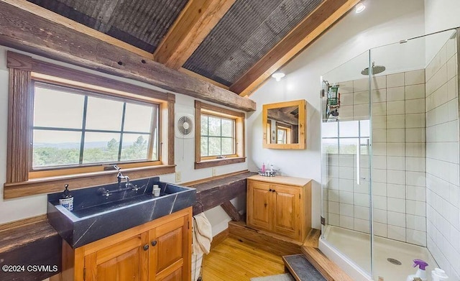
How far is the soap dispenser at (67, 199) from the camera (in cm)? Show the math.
Endpoints: (68, 184), (68, 210)
Actual size ~ 18.4 cm
Apparent size = 210 - 184 = 26 px
Focal length ~ 190 px
Depth = focal length * actual size / apparent size = 190 * 18.4 / 26 = 134.5 cm
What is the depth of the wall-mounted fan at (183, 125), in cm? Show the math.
Endpoints: (184, 113), (184, 138)
Actual size ~ 30.4 cm
Apparent size = 138 - 113 = 25 px
Depth = focal length * actual size / apparent size = 190 * 30.4 / 25 = 231.0 cm
